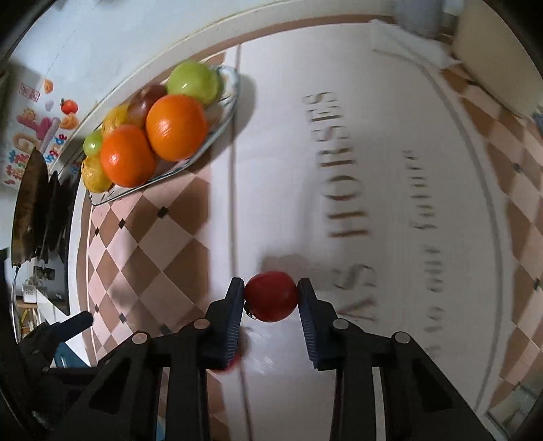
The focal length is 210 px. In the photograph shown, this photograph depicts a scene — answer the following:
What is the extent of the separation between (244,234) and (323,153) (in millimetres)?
91

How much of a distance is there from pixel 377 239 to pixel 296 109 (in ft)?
0.444

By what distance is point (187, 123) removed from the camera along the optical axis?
14.3 centimetres

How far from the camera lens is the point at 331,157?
154mm

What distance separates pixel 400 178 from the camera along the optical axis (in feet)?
0.440

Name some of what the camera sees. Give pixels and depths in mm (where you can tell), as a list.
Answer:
- glass fruit dish [217, 135]
- beige utensil holder [502, 61]
- red cherry tomato [271, 295]: 110 mm
- dark pan [28, 203]

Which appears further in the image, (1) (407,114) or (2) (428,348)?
(1) (407,114)

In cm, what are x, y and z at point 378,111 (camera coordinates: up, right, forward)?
(10.7, 9.7, 14.8)

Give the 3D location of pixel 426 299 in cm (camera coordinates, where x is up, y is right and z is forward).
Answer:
(-4.9, 11.1, 11.3)

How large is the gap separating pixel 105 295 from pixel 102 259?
0.170 feet

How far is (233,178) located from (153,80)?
341 mm

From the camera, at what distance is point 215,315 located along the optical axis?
83mm

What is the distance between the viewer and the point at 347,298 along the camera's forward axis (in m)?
0.132

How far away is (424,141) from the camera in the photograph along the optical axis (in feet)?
0.429

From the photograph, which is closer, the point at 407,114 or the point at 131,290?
the point at 407,114

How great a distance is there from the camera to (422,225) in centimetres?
12.3

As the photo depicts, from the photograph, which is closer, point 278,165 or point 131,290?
point 278,165

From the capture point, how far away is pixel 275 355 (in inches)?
5.47
